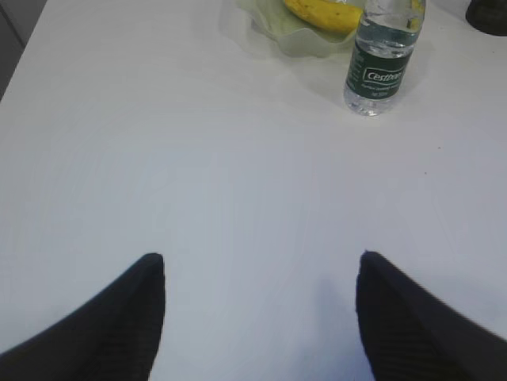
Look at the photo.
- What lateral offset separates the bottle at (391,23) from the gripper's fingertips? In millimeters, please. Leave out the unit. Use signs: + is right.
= 125
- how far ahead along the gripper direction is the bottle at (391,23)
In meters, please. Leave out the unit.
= 0.297
